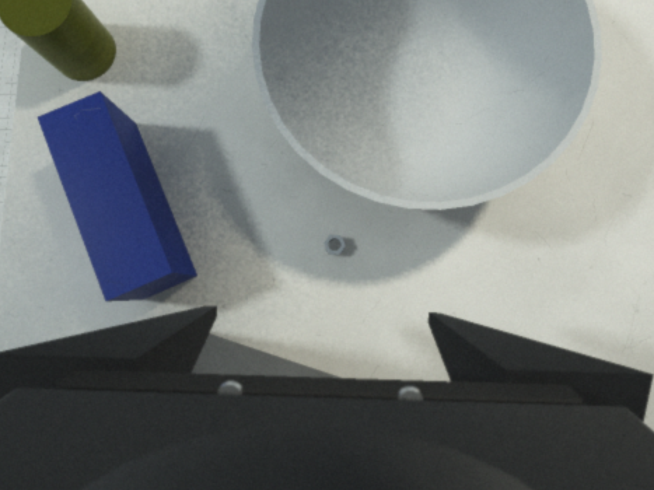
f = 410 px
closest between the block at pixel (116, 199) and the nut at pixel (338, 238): the block
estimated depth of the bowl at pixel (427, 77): 21.6 centimetres
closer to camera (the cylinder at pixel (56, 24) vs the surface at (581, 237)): the cylinder at pixel (56, 24)
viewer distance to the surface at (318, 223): 21.1 centimetres
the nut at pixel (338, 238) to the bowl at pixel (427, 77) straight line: 9.8 centimetres
